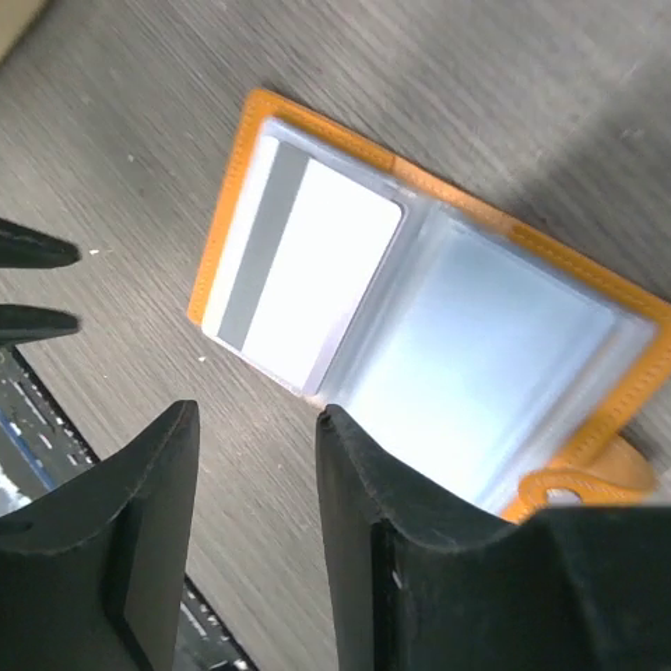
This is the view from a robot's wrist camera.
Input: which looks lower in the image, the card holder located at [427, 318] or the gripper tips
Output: the gripper tips
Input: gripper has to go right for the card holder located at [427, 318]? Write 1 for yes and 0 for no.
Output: 1
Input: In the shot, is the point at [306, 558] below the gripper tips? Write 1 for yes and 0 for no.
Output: 1
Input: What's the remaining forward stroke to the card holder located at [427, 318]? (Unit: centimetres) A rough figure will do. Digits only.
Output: 5
